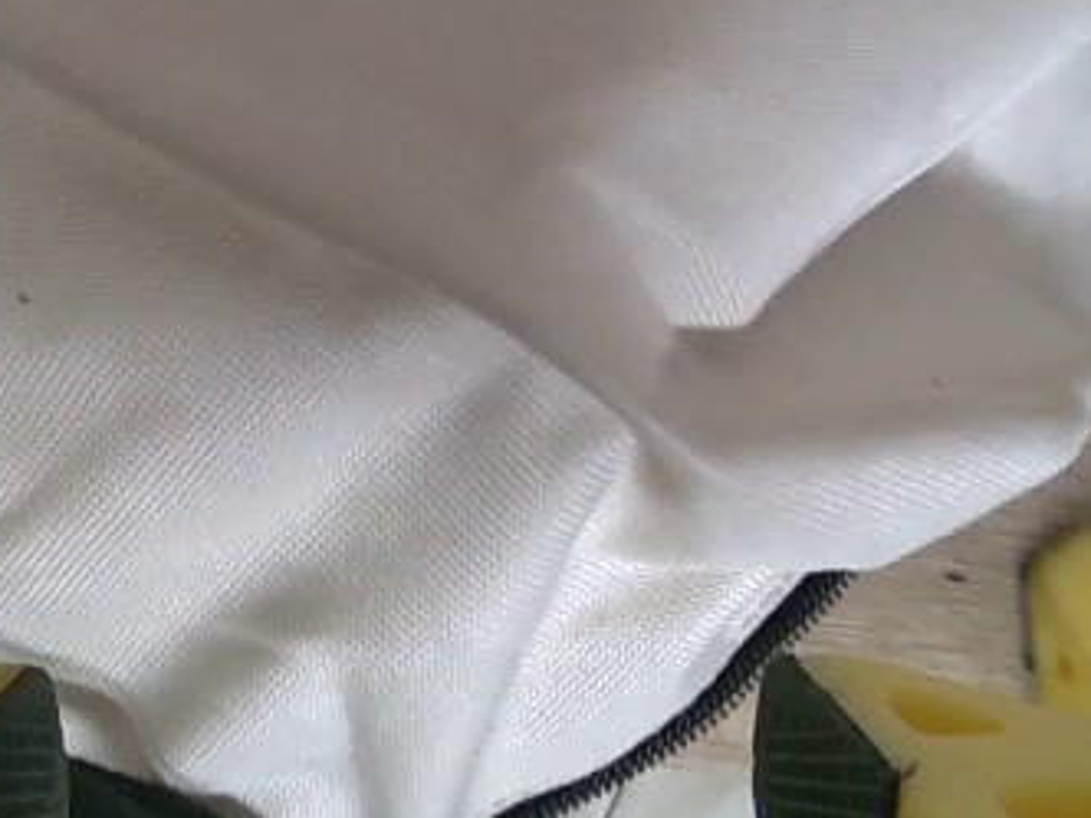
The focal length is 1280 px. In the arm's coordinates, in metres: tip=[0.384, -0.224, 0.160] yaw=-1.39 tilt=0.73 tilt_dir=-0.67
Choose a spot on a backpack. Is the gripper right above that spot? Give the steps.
Backpack: at (313, 116)
Going straight down, the gripper lands at: (91, 549)
Gap right in the picture: about 0.024 m
Gap up in the picture: about 0.050 m
Picture right, in the arm's axes = (cos(yaw), sin(yaw)) = (cos(-1.39), sin(-1.39)) = (0.180, -0.984)
Picture up, in the arm's axes = (-sin(yaw), cos(yaw)) = (0.984, 0.180)
Move = gap right * picture right + gap up * picture up = 0.024 * (0.180, -0.984) + 0.050 * (0.984, 0.180) = (0.054, -0.015) m
Target = tip + move = (0.384, -0.224) + (0.054, -0.015) = (0.438, -0.239) m
Length of the move = sqrt(0.054^2 + (-0.015)^2) = 0.056 m
Lined up (within 0.02 m)? 0.056 >= 0.02, so no
